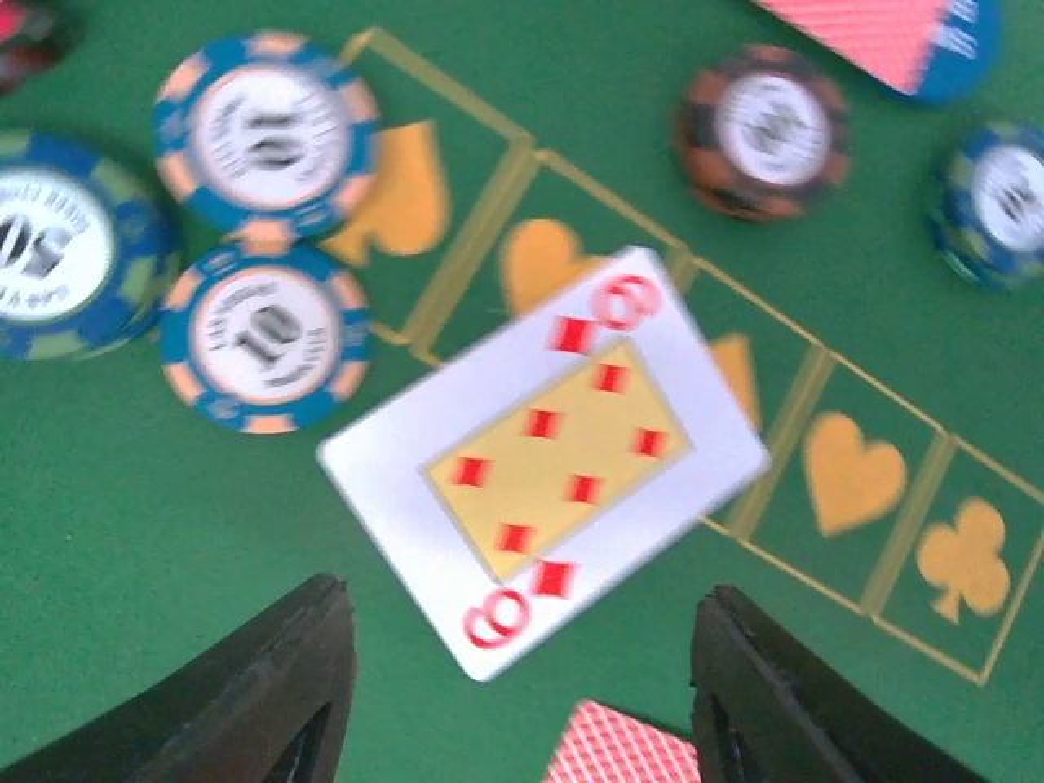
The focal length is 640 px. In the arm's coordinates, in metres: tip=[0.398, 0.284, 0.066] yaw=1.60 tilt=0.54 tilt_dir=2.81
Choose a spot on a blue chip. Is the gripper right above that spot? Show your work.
Blue chip: at (82, 243)
Spot straight below the gripper: (485, 552)
Gap right in the image ≈ -0.078 m
Gap up in the image ≈ 0.060 m
Image right, in the arm's axes = (cos(yaw), sin(yaw)) = (cos(1.60), sin(1.60)) = (-0.029, 1.000)
Image up, in the arm's axes = (-sin(yaw), cos(yaw)) = (-1.000, -0.029)
Move = gap right × image right + gap up × image up = -0.078 × (-0.029, 1.000) + 0.060 × (-1.000, -0.029) = (-0.058, -0.080) m
Target = tip + move = (0.398, 0.284) + (-0.058, -0.080) = (0.340, 0.204) m
Length of the move = √((-0.058)² + (-0.080)²) = 0.099 m
Lined up (within 0.02 m)? 0.099 ≥ 0.02, so no
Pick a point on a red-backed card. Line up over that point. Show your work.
Red-backed card: at (607, 746)
Spot straight below the gripper: (485, 552)
Gap right in the image ≈ 0.029 m
Gap up in the image ≈ -0.047 m
Image right, in the arm's axes = (cos(yaw), sin(yaw)) = (cos(1.60), sin(1.60)) = (-0.029, 1.000)
Image up, in the arm's axes = (-sin(yaw), cos(yaw)) = (-1.000, -0.029)
Move = gap right × image right + gap up × image up = 0.029 × (-0.029, 1.000) + (-0.047) × (-1.000, -0.029) = (0.046, 0.030) m
Target = tip + move = (0.398, 0.284) + (0.046, 0.030) = (0.444, 0.314) m
Length of the move = √(0.046² + 0.030²) = 0.055 m
Lined up already (within 0.02 m)? 0.055 ≥ 0.02, so no
